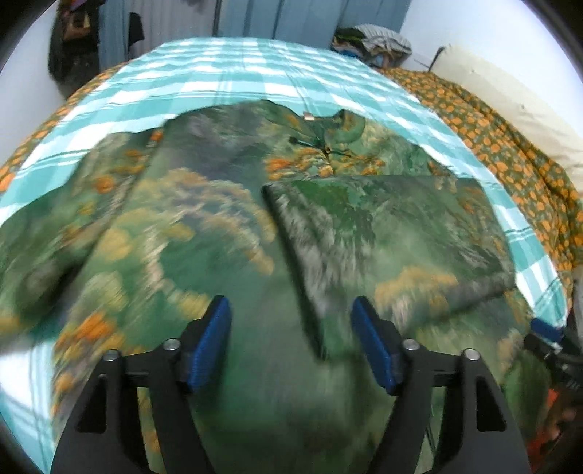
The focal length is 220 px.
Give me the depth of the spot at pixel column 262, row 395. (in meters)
0.095 meters.
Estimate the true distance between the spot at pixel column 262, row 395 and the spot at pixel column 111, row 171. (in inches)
8.3 inches.
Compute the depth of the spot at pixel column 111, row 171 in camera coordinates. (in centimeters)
14.7 centimeters.
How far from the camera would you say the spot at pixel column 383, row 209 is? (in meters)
0.182 meters.
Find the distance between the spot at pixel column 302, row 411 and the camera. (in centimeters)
9.2 centimeters.
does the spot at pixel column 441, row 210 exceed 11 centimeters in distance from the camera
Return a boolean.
True
